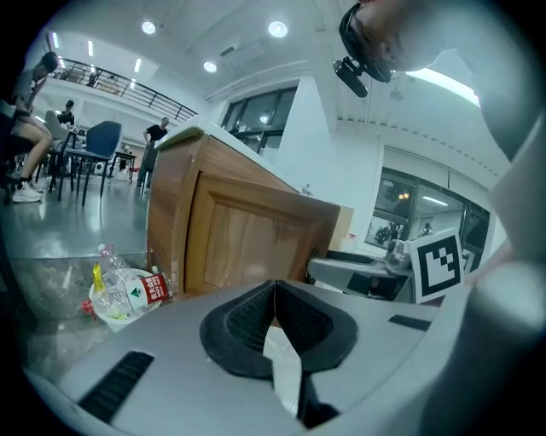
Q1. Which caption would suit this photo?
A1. A gripper's wide-angle view of a wooden cabinet and discarded bottles in a bright indoor hall.

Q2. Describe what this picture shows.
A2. A fisheye view past a gripper's black fingers shows a wooden cabinet, a container of plastic bottles on the floor, a person wearing head-mounted gear leaning in at upper right, and people and chairs in a large white room behind.

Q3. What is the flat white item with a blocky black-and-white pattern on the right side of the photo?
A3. It is a square fiducial marker, similar to an ArUco tag.

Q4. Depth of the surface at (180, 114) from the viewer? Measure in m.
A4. 3.83

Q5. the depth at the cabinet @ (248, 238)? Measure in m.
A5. 0.24

